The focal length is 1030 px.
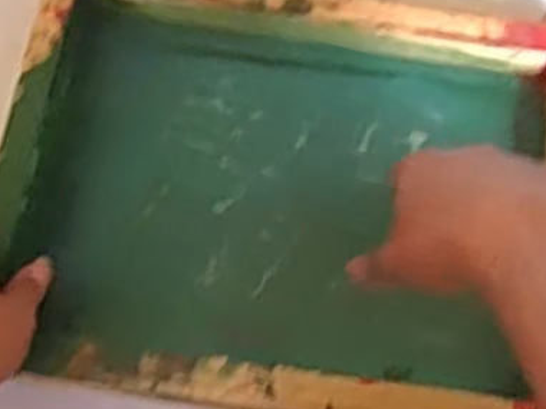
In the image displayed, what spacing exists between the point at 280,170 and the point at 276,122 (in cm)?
3.6

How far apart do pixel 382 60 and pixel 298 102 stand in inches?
2.75

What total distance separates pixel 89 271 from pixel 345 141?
20.0 cm

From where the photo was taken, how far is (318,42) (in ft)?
2.434

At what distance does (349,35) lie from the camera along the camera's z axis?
742 millimetres

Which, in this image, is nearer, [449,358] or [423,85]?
[449,358]

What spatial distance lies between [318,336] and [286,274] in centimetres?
4.6

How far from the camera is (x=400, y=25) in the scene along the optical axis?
2.427 feet

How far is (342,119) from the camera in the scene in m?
0.740

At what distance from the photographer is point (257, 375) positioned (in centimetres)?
63.7

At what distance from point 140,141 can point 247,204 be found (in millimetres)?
88

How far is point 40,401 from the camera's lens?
2.176 feet

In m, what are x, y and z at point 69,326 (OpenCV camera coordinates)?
(-0.134, 0.080, 0.684)

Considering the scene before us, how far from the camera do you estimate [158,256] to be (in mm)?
694

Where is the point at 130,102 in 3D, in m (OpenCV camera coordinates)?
(-0.101, -0.072, 0.732)

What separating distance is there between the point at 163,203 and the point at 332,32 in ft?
0.569

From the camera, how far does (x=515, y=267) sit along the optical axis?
1.335 feet

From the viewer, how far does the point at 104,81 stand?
0.736 meters

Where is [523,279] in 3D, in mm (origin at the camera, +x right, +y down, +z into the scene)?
(98, 29, 401)
